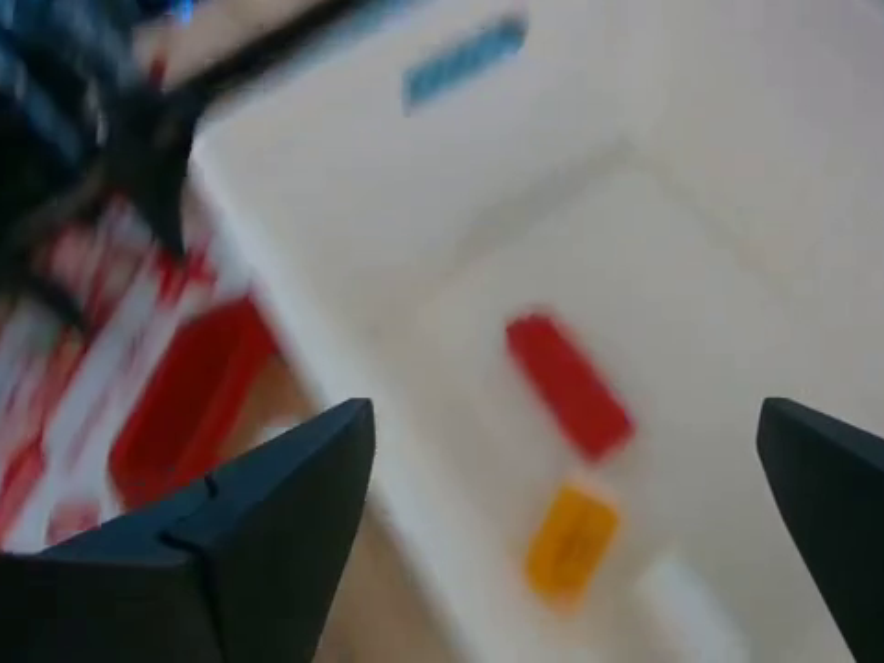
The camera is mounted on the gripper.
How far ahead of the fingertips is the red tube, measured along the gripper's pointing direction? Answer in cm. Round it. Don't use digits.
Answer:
twenty-seven centimetres
